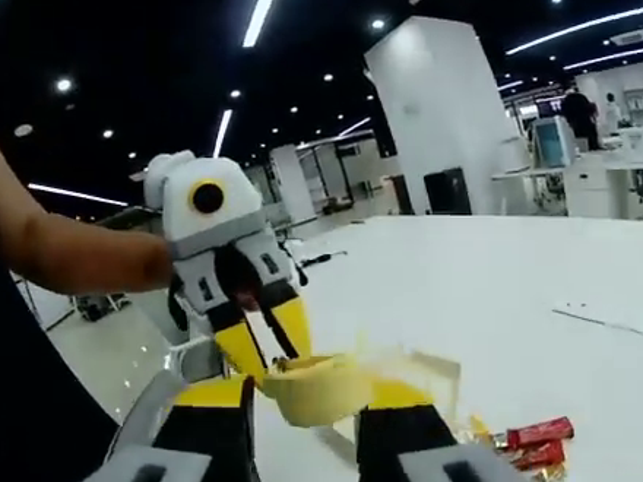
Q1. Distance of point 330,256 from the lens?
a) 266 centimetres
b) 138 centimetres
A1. b

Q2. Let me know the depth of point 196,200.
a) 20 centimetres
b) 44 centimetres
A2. a

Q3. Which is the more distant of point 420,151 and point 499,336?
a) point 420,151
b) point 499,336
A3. a

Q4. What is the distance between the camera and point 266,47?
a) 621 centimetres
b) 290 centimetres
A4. b

